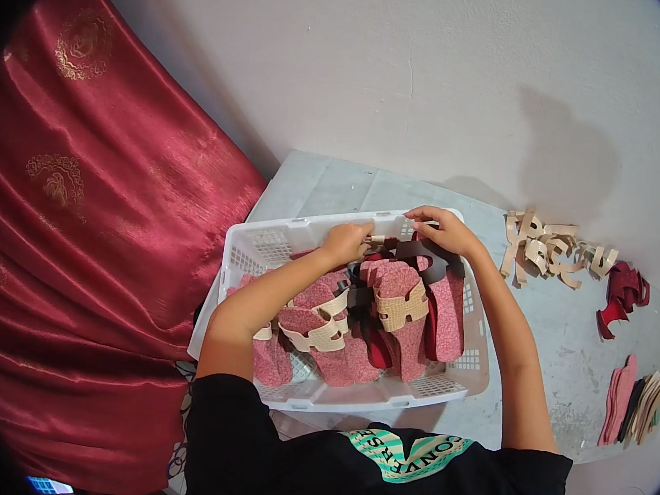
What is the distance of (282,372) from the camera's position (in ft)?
1.60

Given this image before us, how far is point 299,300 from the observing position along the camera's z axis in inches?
17.34

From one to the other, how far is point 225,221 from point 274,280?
47.2 centimetres

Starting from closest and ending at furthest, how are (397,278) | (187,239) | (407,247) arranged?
1. (397,278)
2. (407,247)
3. (187,239)

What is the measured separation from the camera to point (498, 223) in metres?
0.58

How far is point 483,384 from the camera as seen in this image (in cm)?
32.0

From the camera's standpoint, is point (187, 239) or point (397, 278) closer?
point (397, 278)

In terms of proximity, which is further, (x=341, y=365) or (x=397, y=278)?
(x=341, y=365)

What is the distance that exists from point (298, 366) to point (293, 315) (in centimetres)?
23.0

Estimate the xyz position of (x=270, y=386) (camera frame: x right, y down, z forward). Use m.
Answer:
(-0.128, 0.289, 0.474)

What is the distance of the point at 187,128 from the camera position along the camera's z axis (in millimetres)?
553

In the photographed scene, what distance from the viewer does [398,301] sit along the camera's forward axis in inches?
14.42

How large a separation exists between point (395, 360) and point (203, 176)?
67.0cm

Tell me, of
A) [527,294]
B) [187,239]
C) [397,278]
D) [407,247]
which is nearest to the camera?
[397,278]

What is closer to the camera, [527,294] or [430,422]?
[430,422]

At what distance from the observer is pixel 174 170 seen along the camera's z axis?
576 millimetres

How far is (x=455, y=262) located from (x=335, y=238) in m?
0.21

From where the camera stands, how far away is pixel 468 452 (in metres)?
0.19

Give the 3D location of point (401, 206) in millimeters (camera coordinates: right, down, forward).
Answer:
(188, -108, 654)

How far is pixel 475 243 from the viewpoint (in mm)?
345

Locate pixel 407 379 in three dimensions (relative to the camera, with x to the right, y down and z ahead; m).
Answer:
(0.144, 0.254, 0.430)

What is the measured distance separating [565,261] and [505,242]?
224 millimetres

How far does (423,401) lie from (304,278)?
0.905 ft
